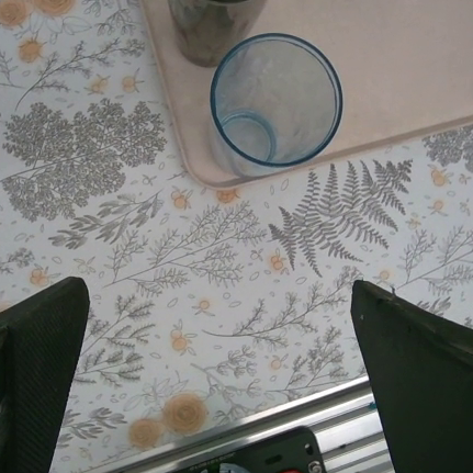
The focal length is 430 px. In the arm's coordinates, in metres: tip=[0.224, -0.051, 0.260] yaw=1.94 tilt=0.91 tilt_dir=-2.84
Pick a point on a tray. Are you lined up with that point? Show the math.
Tray: pixel (439, 51)
Going straight down, the gripper lands at: (197, 263)
Error right in the image ≈ 0.239 m
Error up in the image ≈ 0.209 m
Image right, in the arm's axes = (cos(yaw), sin(yaw)) = (cos(1.94), sin(1.94)) = (-0.361, 0.933)
Image up, in the arm's axes = (-sin(yaw), cos(yaw)) = (-0.933, -0.361)
Move = error right × image right + error up × image up = 0.239 × (-0.361, 0.933) + 0.209 × (-0.933, -0.361) = (-0.281, 0.148) m
Goal = tip + move = (0.224, -0.051) + (-0.281, 0.148) = (-0.057, 0.097) m
Distance to move = √((-0.281)² + 0.148²) = 0.318 m
Lined up (within 0.02 m)? 0.318 ≥ 0.02, so no
